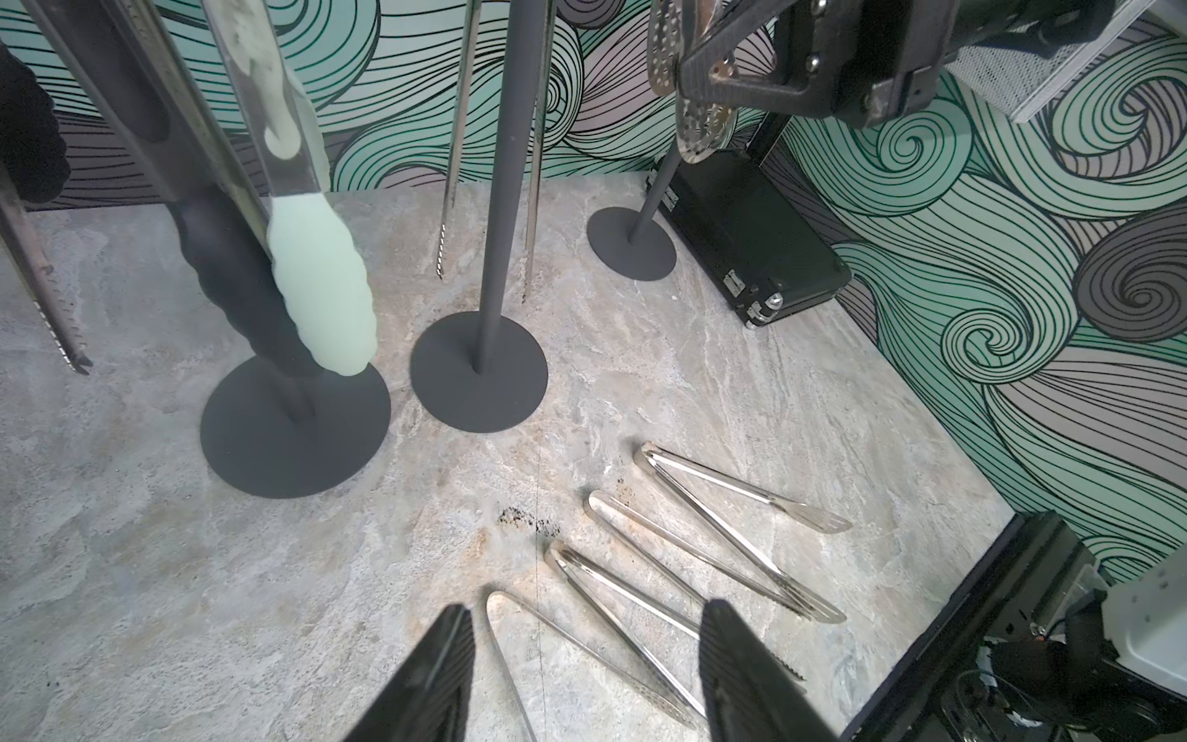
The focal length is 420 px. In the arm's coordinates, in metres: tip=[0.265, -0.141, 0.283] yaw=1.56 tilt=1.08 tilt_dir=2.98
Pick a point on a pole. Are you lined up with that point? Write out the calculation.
Pole: pixel (525, 26)
Going straight down, the gripper lands at: (485, 656)
Error right in the image ≈ -0.035 m, after correcting for the viewing angle (in raw pixels, the point is right of the landing spot)
Error up in the image ≈ 0.224 m
Image right, in the arm's axes = (cos(yaw), sin(yaw)) = (cos(1.56), sin(1.56)) = (0.011, 1.000)
Image up, in the arm's axes = (-sin(yaw), cos(yaw)) = (-1.000, 0.011)
Move = error right × image right + error up × image up = -0.035 × (0.011, 1.000) + 0.224 × (-1.000, 0.011) = (-0.224, -0.033) m
Goal = tip + move = (0.265, -0.141) + (-0.224, -0.033) = (0.041, -0.174) m
Length of the move = √((-0.224)² + (-0.033)²) = 0.226 m
Lined up (within 0.02 m)? 0.226 ≥ 0.02, so no
